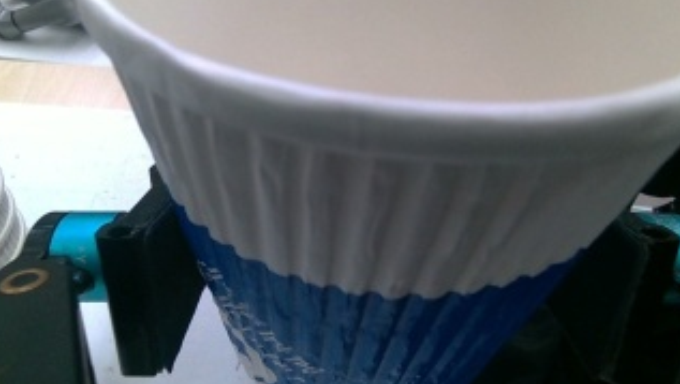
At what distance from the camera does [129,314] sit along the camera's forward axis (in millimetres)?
73

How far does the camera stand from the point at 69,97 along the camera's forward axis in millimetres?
491

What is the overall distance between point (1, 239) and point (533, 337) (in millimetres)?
341

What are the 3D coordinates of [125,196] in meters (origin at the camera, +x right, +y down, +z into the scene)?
(-0.186, 0.004, 0.394)

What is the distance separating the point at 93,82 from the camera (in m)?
0.516

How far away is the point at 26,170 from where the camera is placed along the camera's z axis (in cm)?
40.3

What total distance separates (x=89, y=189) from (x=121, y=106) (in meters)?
0.132

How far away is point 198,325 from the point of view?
0.317 m

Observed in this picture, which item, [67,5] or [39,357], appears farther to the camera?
[67,5]

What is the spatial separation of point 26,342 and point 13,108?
523 millimetres

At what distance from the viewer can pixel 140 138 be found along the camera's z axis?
17.77 inches

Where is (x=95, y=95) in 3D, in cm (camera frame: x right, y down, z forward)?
(-27.1, -10.7, 49.8)

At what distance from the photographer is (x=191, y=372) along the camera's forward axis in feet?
0.963

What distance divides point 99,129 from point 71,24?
1554 millimetres

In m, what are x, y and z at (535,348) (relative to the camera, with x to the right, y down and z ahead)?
(0.142, 0.114, 0.347)

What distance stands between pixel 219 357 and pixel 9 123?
340mm

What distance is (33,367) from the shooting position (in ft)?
0.168

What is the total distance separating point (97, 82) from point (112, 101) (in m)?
0.048

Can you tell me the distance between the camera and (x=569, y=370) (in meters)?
0.335
